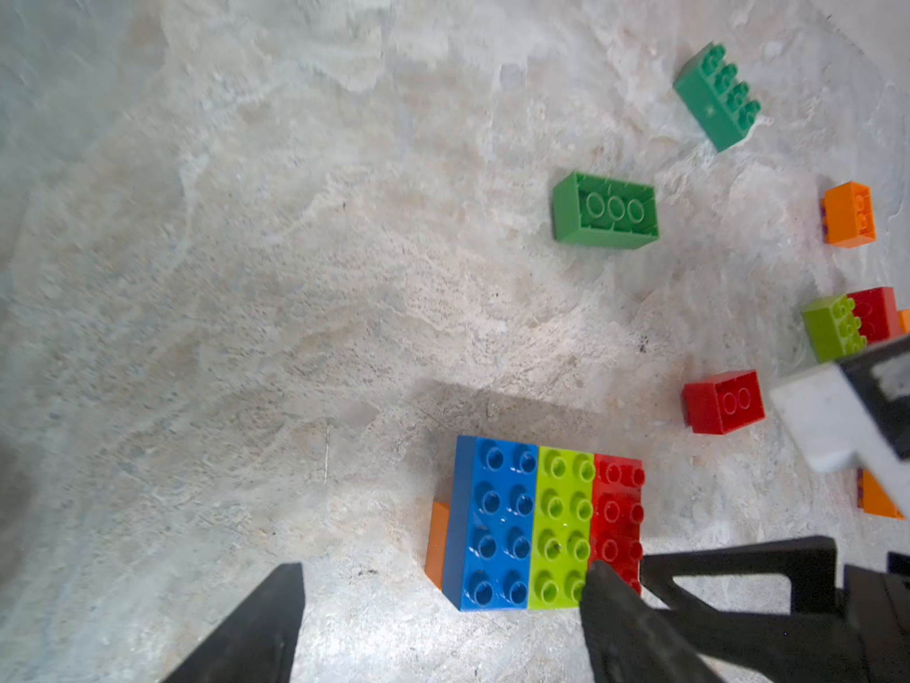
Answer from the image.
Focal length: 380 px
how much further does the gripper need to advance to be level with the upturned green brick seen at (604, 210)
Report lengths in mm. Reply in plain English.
That'd be 169 mm.
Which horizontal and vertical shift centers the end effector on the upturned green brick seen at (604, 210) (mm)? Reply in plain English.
The offset is 93 mm right and 59 mm up.
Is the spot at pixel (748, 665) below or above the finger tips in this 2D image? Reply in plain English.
In the 2D image, the spot at pixel (748, 665) is below the finger tips.
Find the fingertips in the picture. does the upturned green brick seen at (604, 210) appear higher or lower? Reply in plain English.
In the picture, the upturned green brick seen at (604, 210) appears higher than the fingertips.
